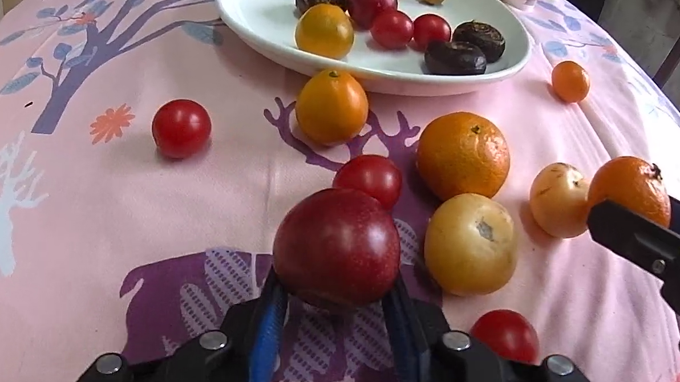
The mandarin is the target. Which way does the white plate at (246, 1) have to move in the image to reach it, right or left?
right
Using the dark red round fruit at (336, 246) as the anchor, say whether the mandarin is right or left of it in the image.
right
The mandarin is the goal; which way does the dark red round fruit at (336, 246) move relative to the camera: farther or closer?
farther
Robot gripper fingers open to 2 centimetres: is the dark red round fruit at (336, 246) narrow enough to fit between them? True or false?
false
